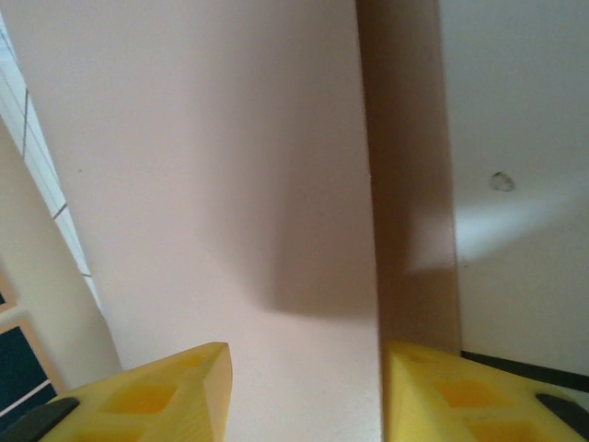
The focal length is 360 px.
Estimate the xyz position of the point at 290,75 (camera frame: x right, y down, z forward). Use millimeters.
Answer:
(-1, -35, 85)

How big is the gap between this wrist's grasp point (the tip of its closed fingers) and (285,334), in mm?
33

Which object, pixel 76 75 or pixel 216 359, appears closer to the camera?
pixel 216 359

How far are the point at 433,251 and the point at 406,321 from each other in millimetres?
22

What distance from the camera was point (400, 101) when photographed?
0.229 feet

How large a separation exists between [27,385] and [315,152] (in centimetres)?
72.1

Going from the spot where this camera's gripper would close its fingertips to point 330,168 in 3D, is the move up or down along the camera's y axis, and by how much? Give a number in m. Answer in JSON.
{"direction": "up", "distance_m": 0.048}

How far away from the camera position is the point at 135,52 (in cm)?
13.7

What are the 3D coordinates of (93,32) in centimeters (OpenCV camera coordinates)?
(-8.9, -8.5, 15.9)

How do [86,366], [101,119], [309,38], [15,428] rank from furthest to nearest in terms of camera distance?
[86,366] > [101,119] > [309,38] > [15,428]

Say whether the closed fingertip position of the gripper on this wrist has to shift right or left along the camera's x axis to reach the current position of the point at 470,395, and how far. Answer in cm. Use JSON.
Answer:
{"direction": "right", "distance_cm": 3.2}

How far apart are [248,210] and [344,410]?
7.1 cm

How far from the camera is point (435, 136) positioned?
68 mm

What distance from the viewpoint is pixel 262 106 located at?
0.314 ft

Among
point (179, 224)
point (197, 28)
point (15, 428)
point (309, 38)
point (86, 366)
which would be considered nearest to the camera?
point (15, 428)

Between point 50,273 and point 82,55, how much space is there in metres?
0.56

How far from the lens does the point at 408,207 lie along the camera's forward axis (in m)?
0.08

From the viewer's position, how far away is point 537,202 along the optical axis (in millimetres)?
60

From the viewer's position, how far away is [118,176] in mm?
195

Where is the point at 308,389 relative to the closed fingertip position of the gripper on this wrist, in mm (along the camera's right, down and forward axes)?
(3, 23, 34)

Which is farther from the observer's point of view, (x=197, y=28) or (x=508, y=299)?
(x=197, y=28)

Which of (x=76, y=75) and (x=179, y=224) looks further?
(x=76, y=75)

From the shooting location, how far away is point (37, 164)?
18.73 inches

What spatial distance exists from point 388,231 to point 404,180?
0.043ft

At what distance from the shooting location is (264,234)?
115 millimetres

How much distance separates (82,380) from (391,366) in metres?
0.71

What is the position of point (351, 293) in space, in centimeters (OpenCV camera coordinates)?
(1.5, 1.8, 9.6)
